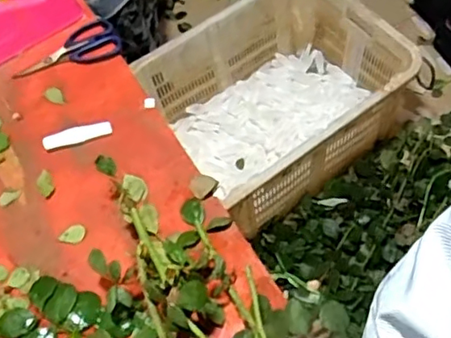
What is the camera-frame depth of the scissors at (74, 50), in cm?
90.5
